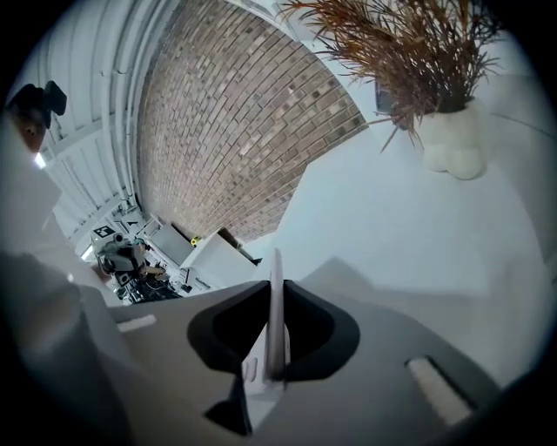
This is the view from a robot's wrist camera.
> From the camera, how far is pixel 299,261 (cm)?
20.1 centimeters
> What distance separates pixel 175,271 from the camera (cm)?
227.5 centimeters
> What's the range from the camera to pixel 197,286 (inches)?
92.3 inches
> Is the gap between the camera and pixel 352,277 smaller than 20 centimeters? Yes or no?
Yes
